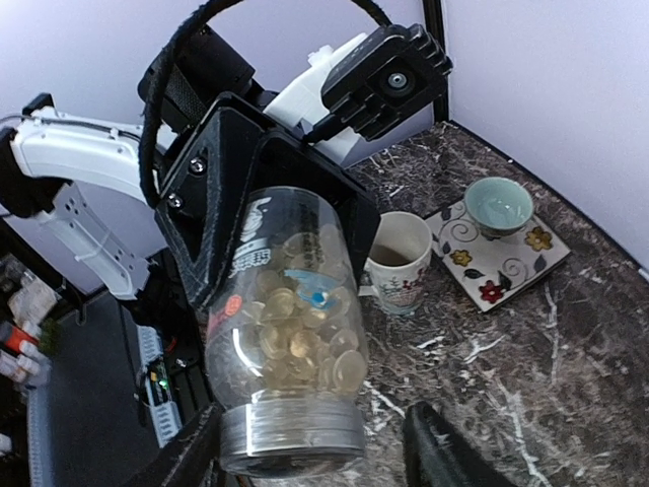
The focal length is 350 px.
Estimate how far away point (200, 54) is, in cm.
18.7
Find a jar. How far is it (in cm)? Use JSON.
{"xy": [287, 345], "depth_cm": 8.4}
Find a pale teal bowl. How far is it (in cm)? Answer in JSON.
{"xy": [499, 203], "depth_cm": 53.1}
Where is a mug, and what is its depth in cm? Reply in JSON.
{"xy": [402, 246], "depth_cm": 47.5}
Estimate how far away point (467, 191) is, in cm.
52.9
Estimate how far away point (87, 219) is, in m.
0.387
